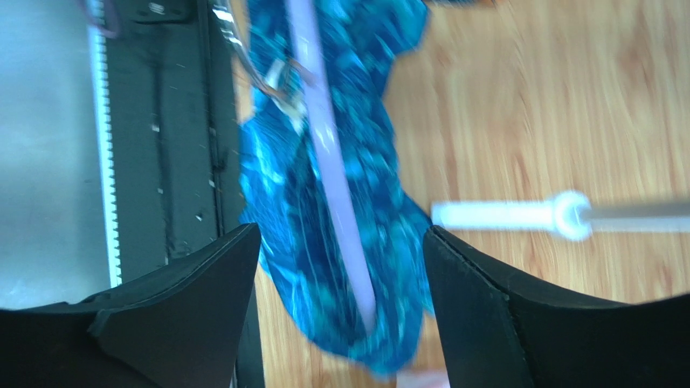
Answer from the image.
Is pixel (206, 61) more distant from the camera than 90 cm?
no
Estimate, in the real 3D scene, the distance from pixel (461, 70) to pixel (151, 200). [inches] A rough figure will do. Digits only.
17
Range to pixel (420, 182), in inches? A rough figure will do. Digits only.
18
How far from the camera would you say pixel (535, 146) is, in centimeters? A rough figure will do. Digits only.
47
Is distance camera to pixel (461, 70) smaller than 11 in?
no
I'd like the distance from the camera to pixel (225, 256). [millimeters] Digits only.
109
